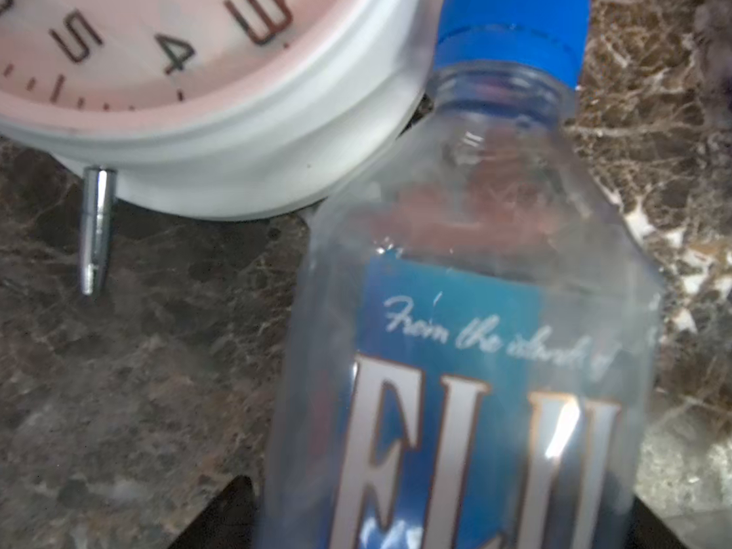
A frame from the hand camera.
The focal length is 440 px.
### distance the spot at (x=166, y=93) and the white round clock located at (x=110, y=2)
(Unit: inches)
0.7

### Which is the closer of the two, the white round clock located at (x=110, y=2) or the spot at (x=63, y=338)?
white round clock located at (x=110, y=2)

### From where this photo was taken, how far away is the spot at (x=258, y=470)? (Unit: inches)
5.1

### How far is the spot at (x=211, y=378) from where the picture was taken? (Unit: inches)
5.1

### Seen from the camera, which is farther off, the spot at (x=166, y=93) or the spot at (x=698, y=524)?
spot at (x=698, y=524)

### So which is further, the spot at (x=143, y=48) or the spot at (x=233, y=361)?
spot at (x=233, y=361)

